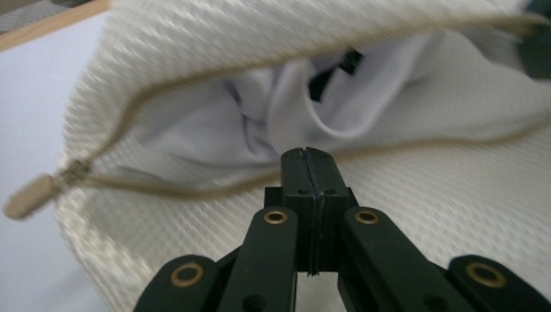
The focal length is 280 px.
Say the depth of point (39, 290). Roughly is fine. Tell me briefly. About 0.11 meters from the camera.
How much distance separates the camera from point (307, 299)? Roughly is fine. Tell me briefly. Point (307, 299) sits about 0.09 meters away.
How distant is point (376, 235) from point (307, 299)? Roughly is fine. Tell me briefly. It's about 0.04 meters.
